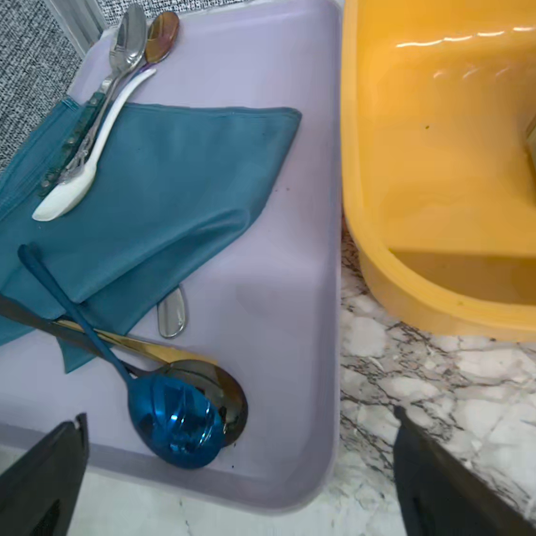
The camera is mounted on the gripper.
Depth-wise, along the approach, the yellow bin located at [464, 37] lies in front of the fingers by 22.0cm.
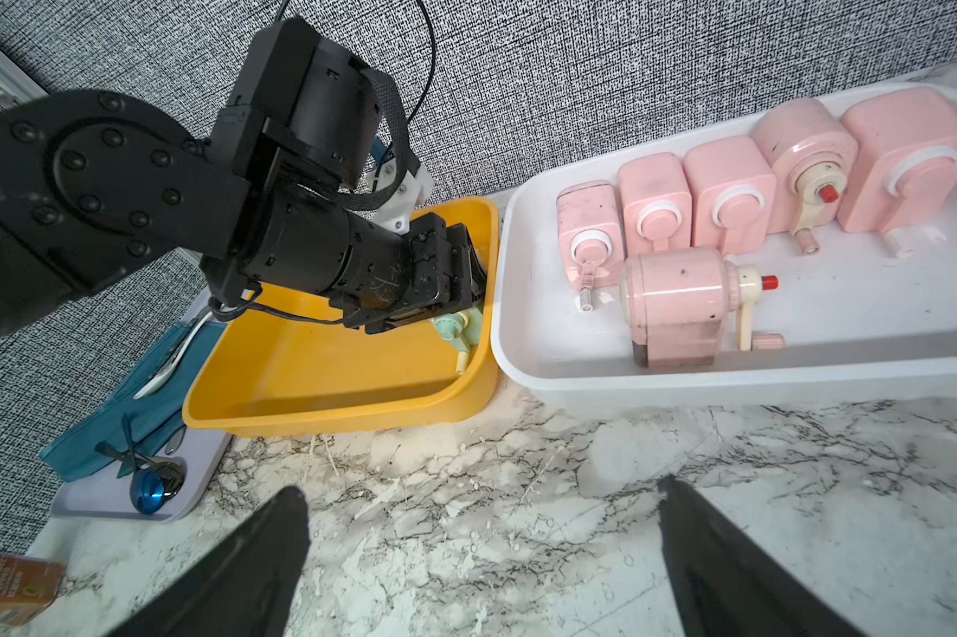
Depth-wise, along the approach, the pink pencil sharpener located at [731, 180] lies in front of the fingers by 23.8cm.
